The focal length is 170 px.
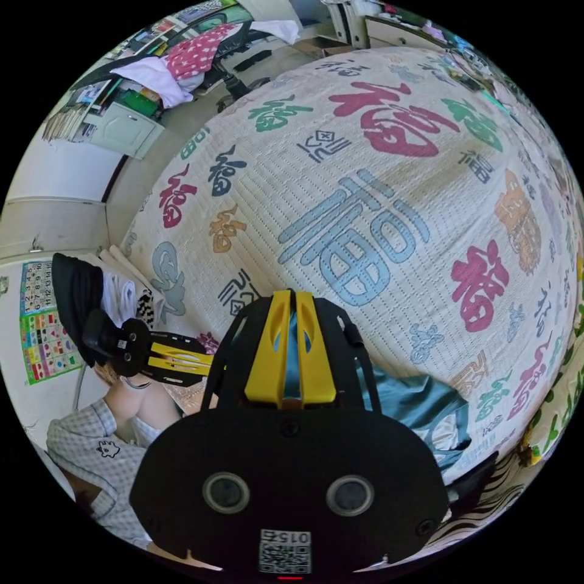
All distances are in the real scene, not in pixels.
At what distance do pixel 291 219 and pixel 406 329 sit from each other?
205 millimetres

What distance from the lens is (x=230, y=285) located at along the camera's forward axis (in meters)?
0.245

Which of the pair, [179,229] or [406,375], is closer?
[406,375]

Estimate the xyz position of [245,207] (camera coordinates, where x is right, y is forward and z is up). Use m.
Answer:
(-0.071, 0.221, 0.129)

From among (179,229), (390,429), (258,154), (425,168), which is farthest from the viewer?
(179,229)

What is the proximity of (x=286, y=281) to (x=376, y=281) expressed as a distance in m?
0.111

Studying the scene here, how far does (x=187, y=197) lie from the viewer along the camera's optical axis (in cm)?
25.0

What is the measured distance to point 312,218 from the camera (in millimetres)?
198

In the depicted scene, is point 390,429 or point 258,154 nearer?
point 390,429

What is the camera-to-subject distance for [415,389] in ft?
0.628

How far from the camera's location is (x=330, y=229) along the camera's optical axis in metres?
0.192

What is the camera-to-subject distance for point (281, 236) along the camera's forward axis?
0.212 metres

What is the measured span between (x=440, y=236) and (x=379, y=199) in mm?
89

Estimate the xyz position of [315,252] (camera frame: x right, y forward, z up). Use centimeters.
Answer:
(2.5, 20.2, 5.4)

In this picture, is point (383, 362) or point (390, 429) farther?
point (383, 362)

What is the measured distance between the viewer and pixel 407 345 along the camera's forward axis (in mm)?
195

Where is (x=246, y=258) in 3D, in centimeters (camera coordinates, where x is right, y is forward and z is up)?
(-6.7, 23.1, 5.4)

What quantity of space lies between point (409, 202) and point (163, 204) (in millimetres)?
440

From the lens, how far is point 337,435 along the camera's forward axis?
0.139ft

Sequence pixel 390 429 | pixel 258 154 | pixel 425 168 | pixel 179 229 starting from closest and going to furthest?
1. pixel 390 429
2. pixel 425 168
3. pixel 258 154
4. pixel 179 229

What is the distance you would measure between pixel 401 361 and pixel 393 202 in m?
0.205

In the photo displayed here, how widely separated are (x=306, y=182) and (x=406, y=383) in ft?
1.020

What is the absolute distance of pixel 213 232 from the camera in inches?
9.52
